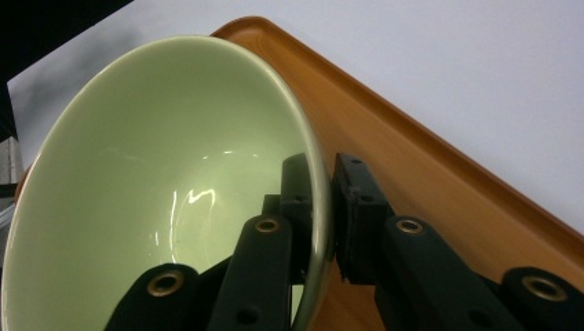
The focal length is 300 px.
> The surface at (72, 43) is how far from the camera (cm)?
38.9 cm
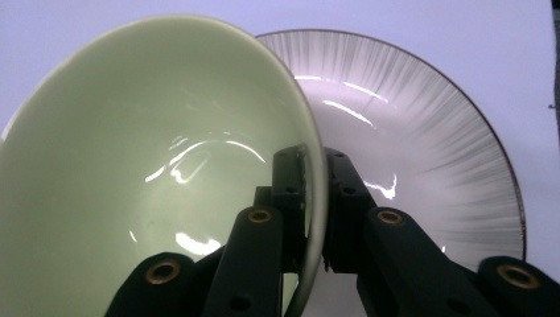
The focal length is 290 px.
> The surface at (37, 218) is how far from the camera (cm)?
13.4 cm
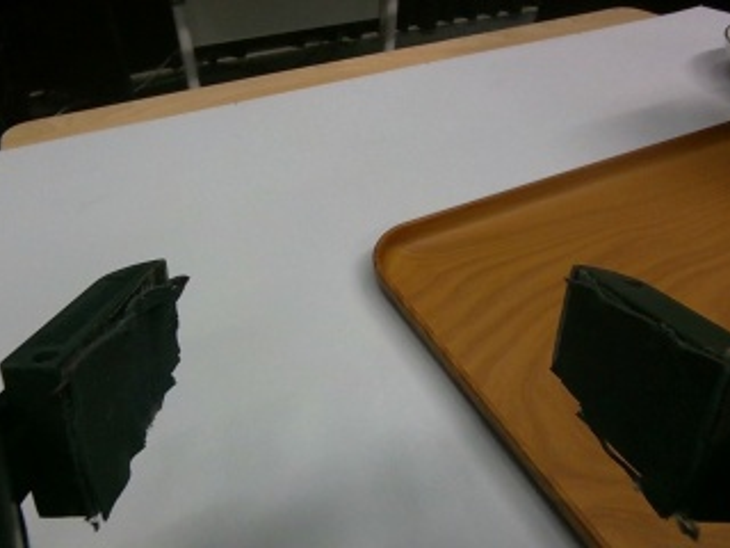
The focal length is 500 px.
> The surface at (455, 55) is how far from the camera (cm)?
56.8 cm
